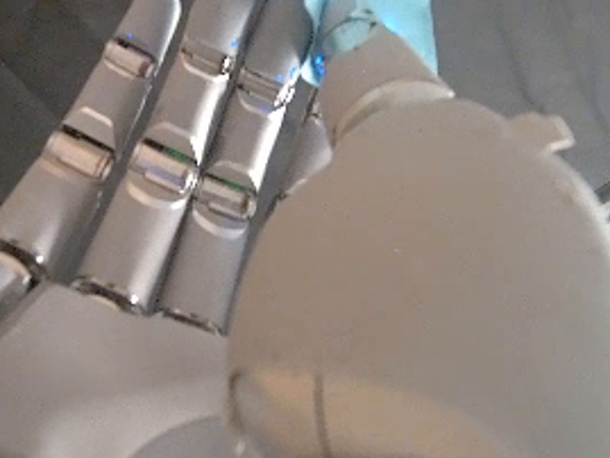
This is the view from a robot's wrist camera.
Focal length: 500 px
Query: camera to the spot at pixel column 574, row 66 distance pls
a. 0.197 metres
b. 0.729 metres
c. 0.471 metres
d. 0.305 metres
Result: b. 0.729 metres
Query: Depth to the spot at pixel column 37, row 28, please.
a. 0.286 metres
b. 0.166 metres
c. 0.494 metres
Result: c. 0.494 metres
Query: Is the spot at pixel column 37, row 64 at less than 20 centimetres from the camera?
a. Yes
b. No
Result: b. No
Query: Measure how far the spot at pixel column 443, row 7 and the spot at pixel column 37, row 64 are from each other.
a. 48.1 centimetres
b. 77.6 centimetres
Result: a. 48.1 centimetres
